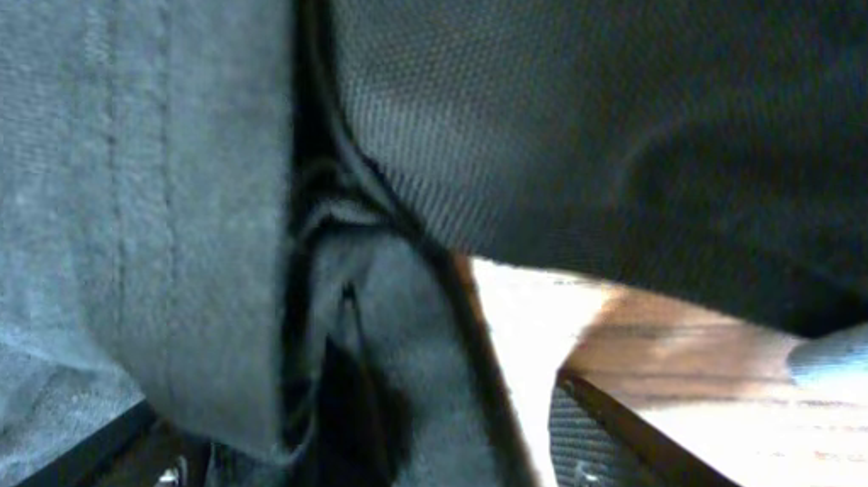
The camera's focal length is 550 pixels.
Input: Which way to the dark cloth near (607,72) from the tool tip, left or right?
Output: right
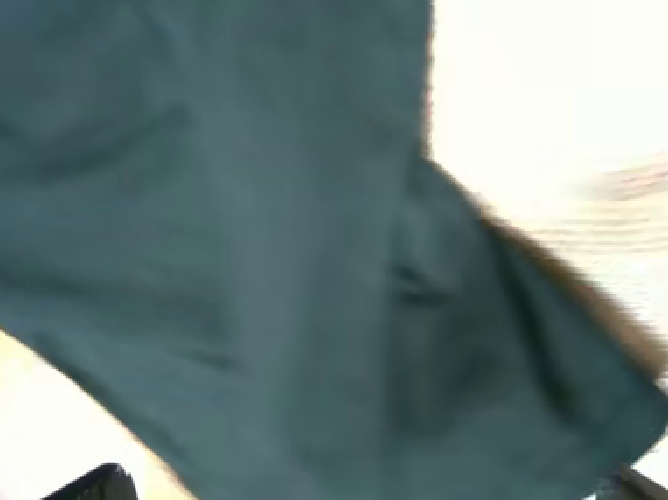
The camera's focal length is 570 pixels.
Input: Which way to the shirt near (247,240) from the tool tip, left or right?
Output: left
